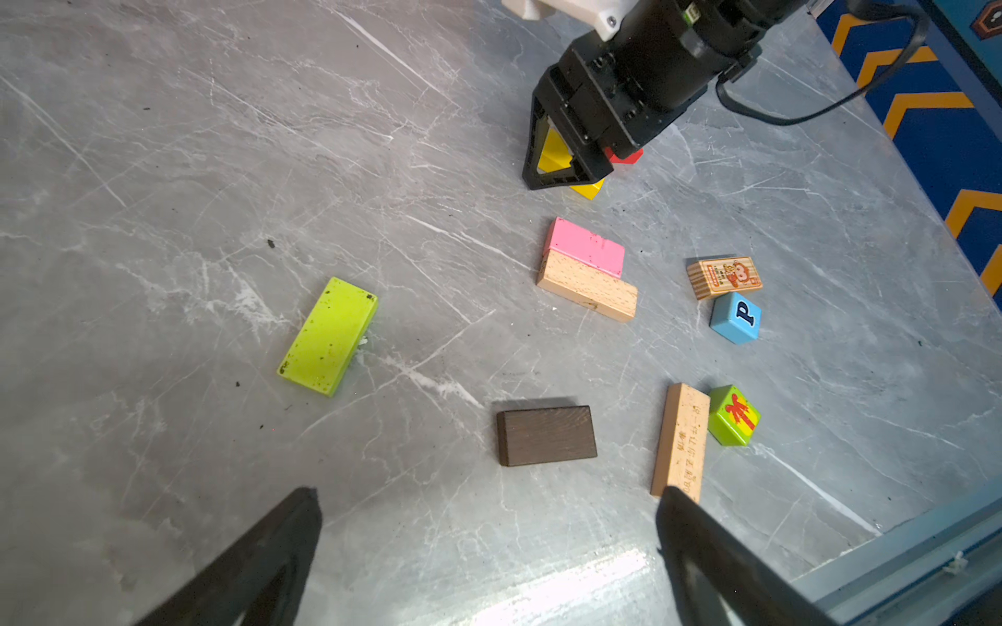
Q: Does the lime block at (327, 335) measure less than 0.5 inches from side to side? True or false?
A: False.
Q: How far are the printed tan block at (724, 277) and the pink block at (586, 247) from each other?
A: About 5.1 inches.
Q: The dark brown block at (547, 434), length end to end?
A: About 2.4 inches.
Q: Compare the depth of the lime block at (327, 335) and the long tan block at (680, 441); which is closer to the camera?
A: The lime block.
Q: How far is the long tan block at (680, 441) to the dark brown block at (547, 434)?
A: About 3.8 inches.
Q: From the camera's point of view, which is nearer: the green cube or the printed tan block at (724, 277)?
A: The green cube.
